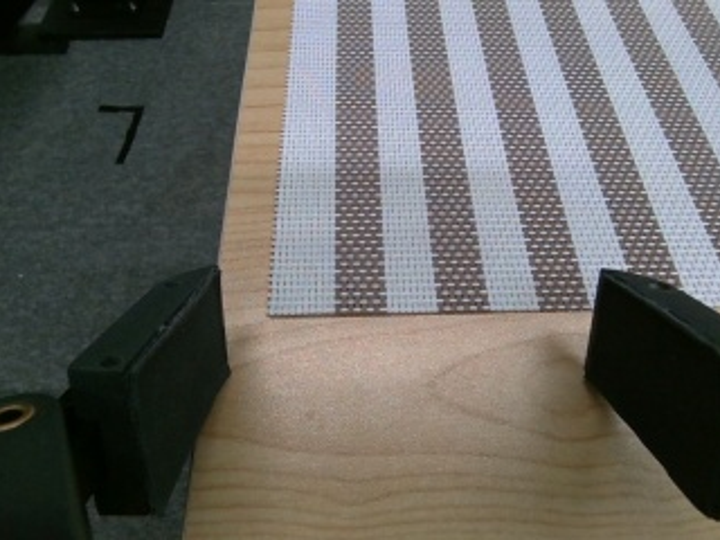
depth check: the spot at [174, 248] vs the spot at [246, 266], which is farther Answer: The spot at [174, 248].
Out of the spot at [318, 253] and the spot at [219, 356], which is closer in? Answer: The spot at [219, 356].
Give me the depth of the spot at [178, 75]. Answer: Approximately 111.0 cm.
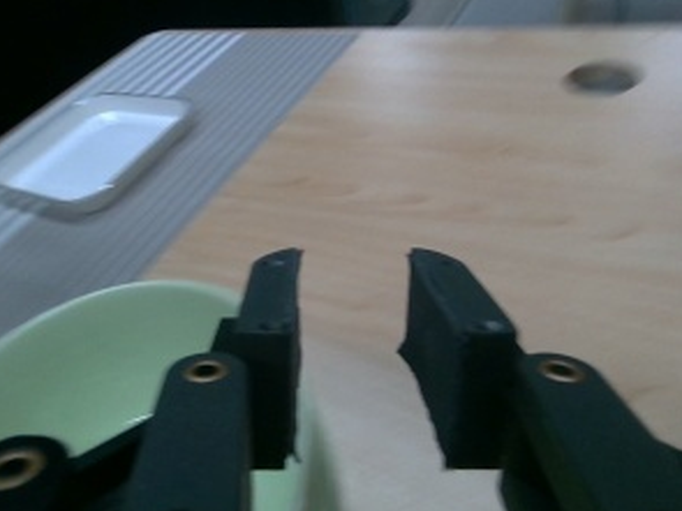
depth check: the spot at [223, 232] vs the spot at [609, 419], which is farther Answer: The spot at [223, 232].
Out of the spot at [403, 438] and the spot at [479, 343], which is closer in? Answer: The spot at [479, 343].
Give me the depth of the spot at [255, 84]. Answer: Approximately 49.2 cm.
